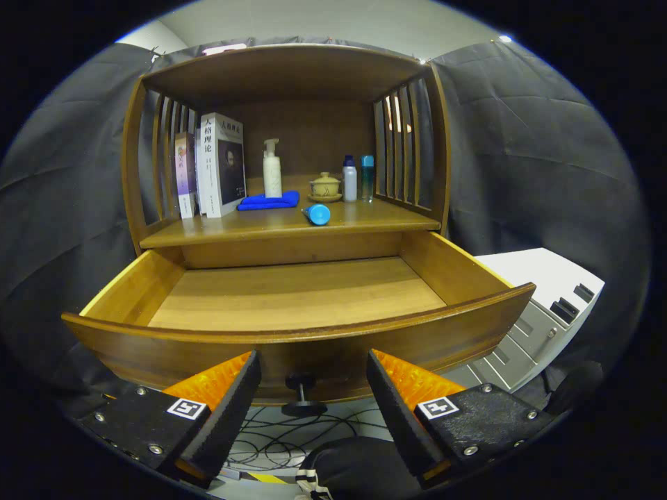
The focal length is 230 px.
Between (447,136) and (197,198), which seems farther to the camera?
(197,198)

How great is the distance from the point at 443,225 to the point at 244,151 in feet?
1.872

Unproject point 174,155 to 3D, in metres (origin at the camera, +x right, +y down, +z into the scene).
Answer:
(-0.356, -0.256, 0.382)

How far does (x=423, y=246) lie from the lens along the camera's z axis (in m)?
0.405

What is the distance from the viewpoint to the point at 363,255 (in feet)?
1.655

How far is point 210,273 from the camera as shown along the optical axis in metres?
0.432

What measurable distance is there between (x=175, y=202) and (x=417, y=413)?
56.8 cm

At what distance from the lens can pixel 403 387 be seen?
92 millimetres

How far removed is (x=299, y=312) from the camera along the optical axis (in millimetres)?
334

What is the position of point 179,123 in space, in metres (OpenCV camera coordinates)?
(-0.359, -0.361, 0.370)

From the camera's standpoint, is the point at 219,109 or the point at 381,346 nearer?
the point at 381,346

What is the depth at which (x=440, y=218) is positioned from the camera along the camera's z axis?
1.216ft

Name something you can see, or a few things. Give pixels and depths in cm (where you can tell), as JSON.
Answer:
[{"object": "white filing cabinet", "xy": [546, 312]}, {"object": "white pump bottle", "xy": [272, 170], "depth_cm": 52.1}, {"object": "small lidded tea bowl", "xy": [325, 187], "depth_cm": 53.8}, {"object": "wooden drawer", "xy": [292, 341], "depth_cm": 13.3}, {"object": "countertop stand books", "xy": [219, 167], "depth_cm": 41.3}, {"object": "blue cylinder", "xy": [317, 214], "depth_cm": 33.9}]

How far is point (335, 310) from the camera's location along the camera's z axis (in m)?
0.342

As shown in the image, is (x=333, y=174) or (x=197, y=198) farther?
(x=333, y=174)

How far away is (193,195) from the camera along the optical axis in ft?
1.475

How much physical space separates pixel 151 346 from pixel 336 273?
1.192ft

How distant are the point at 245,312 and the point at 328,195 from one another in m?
0.371
